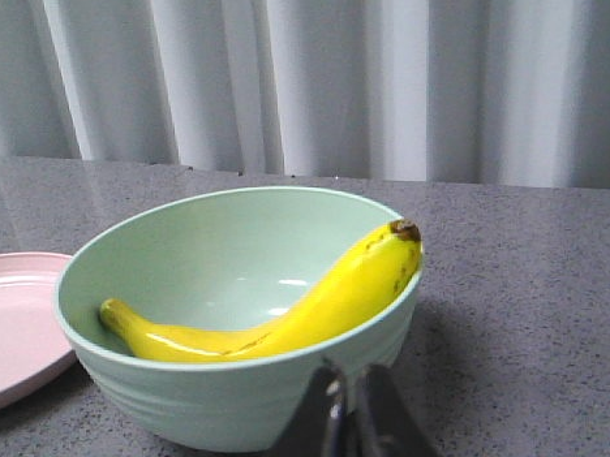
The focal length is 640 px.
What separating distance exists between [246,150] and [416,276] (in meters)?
0.481

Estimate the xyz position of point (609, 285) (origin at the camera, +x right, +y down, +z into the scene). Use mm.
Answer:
(227, 43, 465)

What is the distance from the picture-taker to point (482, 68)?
24.75 inches

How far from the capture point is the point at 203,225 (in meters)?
0.434

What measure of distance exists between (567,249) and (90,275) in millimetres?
370

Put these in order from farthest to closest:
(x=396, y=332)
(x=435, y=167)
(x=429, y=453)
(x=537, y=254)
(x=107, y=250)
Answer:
(x=435, y=167) → (x=537, y=254) → (x=107, y=250) → (x=396, y=332) → (x=429, y=453)

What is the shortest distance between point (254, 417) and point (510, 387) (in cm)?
16.9

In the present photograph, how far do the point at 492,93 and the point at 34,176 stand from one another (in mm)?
536

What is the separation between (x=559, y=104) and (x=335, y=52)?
0.230 meters

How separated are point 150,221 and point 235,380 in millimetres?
175

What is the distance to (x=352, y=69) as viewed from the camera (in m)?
0.670

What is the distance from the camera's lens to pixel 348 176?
72.8 cm

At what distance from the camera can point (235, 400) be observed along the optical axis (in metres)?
0.278

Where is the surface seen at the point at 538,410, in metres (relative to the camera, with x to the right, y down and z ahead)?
(0.132, 0.103, 0.353)

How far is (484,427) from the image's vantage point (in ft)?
1.135

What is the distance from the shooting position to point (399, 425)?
0.089 m

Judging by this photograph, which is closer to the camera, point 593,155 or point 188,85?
point 593,155

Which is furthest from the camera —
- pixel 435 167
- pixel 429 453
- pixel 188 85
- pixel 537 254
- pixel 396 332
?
pixel 188 85

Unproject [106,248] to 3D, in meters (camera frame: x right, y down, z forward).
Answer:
(-0.117, 0.012, 0.389)

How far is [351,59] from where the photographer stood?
0.666 m

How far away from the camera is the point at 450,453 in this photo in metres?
0.331

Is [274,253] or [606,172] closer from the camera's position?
[274,253]

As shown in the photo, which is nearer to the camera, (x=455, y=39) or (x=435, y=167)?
(x=455, y=39)
